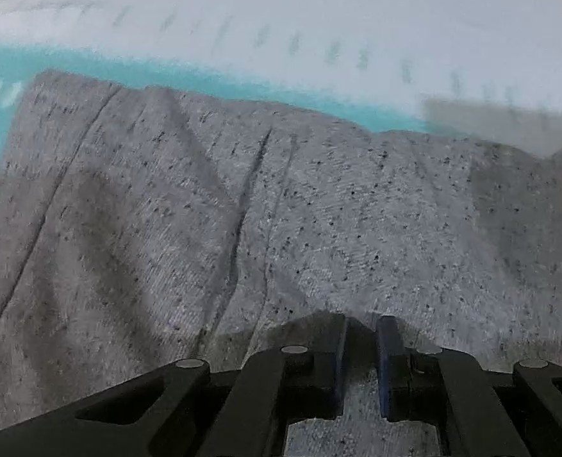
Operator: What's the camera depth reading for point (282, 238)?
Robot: 17.5 cm
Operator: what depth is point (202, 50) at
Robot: 24.0 cm
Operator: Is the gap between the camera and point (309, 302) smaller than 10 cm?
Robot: no
